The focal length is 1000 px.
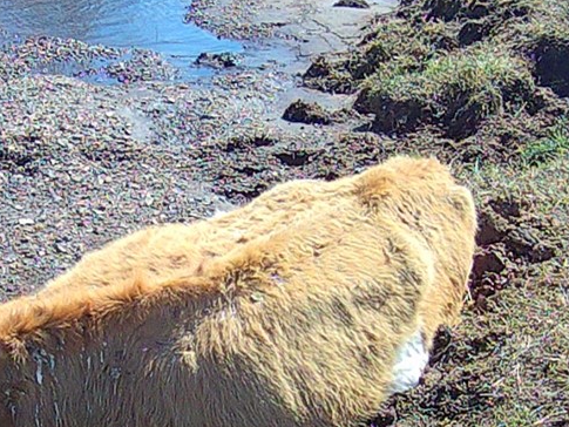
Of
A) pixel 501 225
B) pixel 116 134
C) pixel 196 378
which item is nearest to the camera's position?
pixel 196 378

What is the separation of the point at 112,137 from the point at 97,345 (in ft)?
19.3

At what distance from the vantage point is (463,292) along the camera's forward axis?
643cm

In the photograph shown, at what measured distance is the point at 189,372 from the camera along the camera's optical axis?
5.09 m

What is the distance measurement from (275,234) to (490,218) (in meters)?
2.09

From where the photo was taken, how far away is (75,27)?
1569cm

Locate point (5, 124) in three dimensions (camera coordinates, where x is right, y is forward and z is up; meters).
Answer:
(-3.10, 10.89, 1.00)

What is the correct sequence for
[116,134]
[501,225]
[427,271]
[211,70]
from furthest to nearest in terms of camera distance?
[211,70], [116,134], [501,225], [427,271]

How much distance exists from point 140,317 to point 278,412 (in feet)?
2.89

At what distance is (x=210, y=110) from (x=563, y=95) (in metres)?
3.79

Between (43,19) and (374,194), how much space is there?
1122 cm

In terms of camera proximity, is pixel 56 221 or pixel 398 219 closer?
pixel 398 219

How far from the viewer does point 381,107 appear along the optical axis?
11.0 m

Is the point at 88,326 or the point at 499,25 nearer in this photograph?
the point at 88,326

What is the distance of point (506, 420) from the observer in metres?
5.05

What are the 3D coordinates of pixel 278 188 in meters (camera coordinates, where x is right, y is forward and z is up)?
(-0.05, 6.91, 0.17)

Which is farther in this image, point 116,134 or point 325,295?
point 116,134

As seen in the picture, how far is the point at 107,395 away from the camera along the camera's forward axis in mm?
5078

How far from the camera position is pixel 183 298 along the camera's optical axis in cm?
525

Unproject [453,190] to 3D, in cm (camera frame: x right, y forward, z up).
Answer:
(108, 676, 14)

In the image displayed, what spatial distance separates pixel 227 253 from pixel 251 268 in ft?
1.04

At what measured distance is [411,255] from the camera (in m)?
6.04

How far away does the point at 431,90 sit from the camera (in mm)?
10666
